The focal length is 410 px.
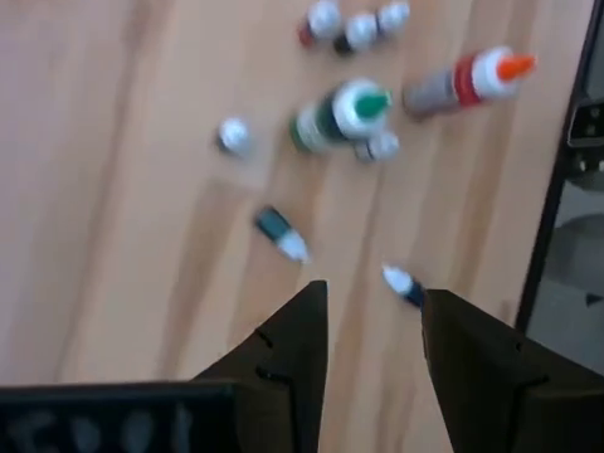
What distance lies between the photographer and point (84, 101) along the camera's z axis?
264 millimetres

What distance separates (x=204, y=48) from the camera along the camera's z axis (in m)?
0.28

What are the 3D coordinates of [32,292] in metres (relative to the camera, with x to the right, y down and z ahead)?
(-0.165, 0.041, 0.266)

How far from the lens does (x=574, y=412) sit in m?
0.05

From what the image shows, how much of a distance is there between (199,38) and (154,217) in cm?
12.3

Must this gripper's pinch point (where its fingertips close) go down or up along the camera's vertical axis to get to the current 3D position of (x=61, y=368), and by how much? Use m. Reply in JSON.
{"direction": "down", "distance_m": 0.070}

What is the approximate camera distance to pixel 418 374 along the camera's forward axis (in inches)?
14.08

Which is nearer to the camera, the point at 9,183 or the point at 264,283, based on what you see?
the point at 9,183

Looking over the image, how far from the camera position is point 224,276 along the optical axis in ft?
0.98

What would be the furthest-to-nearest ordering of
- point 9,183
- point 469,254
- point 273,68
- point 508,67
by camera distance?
point 469,254
point 273,68
point 9,183
point 508,67

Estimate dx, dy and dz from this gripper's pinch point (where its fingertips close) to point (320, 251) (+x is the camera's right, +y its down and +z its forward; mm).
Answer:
(-6, -1, 211)

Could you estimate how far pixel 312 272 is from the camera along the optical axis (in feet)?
1.05

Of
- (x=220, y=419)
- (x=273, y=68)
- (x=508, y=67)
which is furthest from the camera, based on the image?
(x=273, y=68)

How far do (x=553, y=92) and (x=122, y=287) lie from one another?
412mm

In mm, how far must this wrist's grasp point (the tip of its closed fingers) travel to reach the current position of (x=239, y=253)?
204

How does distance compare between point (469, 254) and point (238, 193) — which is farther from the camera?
point (469, 254)

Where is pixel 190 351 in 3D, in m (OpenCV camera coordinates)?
(-0.078, 0.089, 0.297)

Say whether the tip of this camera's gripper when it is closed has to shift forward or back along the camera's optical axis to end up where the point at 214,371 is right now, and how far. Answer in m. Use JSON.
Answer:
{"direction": "back", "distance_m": 0.045}

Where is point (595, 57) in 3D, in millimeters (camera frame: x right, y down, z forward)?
(300, -174, 386)

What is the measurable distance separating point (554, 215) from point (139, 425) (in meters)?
0.45

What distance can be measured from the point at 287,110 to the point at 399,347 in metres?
0.22

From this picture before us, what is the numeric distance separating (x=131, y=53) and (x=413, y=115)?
207mm

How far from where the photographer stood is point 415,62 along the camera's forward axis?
328 millimetres

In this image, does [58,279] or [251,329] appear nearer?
[58,279]

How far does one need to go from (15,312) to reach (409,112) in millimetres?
306

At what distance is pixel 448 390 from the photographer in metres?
0.08

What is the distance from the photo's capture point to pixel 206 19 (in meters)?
0.28
